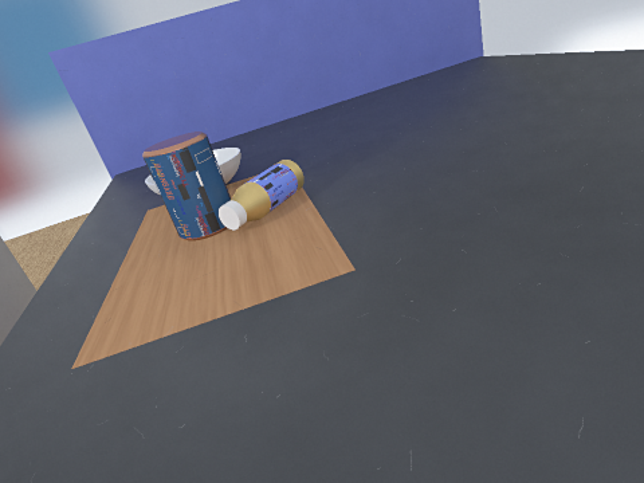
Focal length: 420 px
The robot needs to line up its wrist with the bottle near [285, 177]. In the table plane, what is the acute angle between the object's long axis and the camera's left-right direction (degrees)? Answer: 59 deg
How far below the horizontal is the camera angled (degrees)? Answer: 26 deg
